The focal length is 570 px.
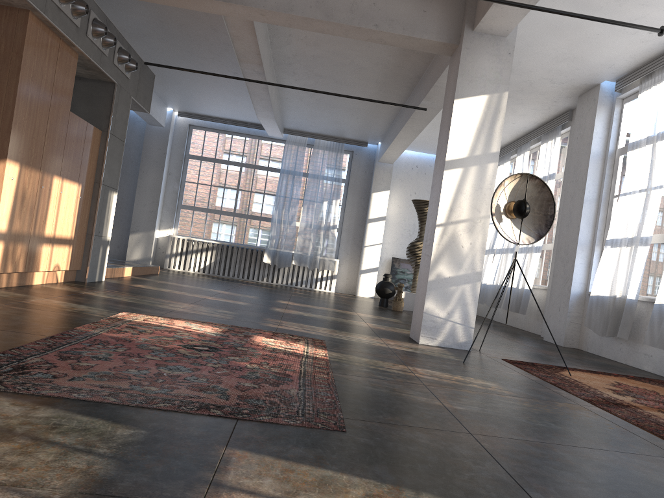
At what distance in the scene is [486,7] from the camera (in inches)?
231

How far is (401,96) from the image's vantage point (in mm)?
10594

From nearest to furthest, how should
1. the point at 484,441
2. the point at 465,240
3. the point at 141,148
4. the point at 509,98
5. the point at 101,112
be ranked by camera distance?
the point at 484,441
the point at 465,240
the point at 101,112
the point at 509,98
the point at 141,148

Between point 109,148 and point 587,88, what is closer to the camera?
point 109,148

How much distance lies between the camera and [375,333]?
21.7 feet

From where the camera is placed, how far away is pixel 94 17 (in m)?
6.70

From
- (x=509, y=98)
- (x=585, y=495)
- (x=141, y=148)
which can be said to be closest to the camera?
(x=585, y=495)

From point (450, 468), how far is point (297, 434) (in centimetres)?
63

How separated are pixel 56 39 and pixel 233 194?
8.74 metres

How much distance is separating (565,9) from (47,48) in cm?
564

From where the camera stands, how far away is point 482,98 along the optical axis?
6.30 meters

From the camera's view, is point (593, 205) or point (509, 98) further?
point (509, 98)

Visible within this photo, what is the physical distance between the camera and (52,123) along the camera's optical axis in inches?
248

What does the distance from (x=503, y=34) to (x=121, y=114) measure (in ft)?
17.3

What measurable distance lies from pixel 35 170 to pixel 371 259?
9.53 metres

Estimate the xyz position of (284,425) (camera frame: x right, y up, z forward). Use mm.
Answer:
(-312, -708, 2486)

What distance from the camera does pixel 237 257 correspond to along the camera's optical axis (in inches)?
572

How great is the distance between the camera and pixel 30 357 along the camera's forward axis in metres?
3.01

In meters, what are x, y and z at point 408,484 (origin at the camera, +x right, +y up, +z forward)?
(0.18, -0.77, 2.00)

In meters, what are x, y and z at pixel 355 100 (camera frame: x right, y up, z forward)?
(-0.02, 3.16, 11.30)

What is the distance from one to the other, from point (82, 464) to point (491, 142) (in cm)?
546

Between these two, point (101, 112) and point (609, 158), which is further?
point (609, 158)

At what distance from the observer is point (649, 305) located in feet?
22.8
